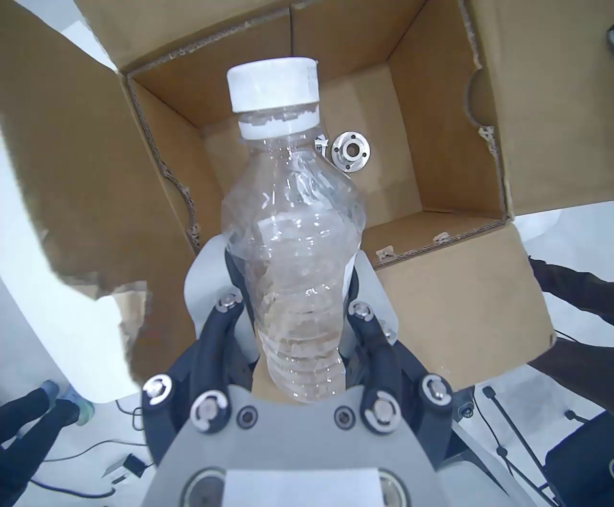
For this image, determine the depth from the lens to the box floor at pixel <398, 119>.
approximately 33.2 centimetres
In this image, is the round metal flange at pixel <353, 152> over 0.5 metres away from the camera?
no
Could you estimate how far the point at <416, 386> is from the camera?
approximately 7.2 centimetres
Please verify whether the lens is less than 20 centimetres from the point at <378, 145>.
no
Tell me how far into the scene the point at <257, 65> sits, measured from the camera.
approximately 7.4 centimetres
